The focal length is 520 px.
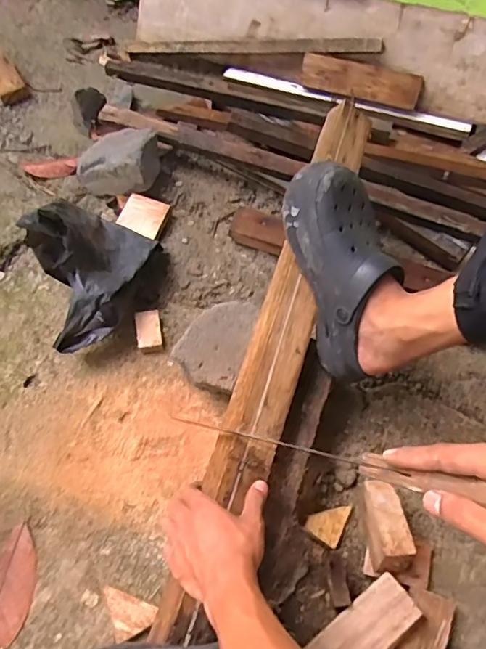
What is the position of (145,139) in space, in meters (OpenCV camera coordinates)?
(-0.166, -0.315, 0.876)

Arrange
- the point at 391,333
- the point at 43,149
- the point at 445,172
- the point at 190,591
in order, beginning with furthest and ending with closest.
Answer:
the point at 43,149, the point at 445,172, the point at 391,333, the point at 190,591

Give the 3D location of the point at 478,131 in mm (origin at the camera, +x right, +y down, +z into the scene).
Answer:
(443, -362, 972)

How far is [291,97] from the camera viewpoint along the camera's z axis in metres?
1.004

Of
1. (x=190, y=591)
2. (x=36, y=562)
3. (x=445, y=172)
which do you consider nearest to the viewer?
(x=190, y=591)

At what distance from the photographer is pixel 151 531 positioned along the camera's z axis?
0.686m

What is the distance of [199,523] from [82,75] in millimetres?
972

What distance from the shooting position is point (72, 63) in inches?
43.45

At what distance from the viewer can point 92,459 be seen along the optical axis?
72.2cm

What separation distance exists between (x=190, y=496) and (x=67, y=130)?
0.792 metres

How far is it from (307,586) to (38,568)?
1.136ft

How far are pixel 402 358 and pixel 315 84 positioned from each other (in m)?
0.667

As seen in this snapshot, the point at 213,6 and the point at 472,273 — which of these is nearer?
the point at 472,273

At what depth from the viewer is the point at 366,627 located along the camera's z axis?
0.613 m

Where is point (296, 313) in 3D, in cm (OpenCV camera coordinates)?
(6.5, -1.3, 63.2)

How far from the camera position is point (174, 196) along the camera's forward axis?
0.941 metres

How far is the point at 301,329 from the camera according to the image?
633mm

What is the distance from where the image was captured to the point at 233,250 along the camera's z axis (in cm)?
90.9

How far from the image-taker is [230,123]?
87.8 centimetres

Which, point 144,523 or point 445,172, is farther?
point 445,172

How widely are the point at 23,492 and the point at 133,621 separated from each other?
0.224 m

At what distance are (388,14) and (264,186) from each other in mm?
399

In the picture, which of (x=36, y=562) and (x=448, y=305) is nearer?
(x=448, y=305)
